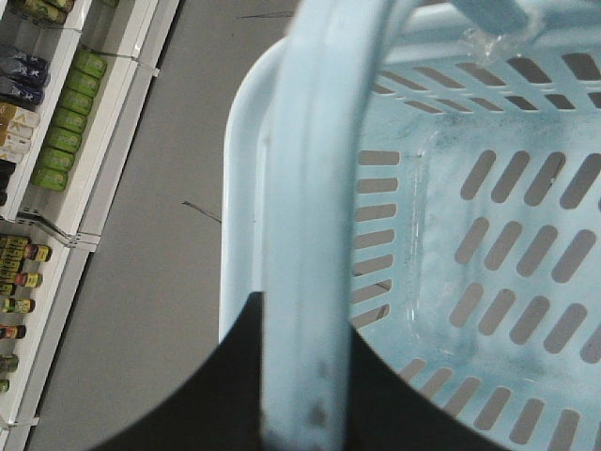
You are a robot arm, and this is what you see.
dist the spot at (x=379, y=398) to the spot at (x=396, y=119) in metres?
0.22
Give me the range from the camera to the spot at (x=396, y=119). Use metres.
0.27
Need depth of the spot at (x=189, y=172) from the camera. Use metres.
1.99
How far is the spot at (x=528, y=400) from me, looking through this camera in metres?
0.26
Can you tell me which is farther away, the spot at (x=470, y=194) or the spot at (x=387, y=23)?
spot at (x=470, y=194)
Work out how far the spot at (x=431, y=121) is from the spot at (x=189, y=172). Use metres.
1.78
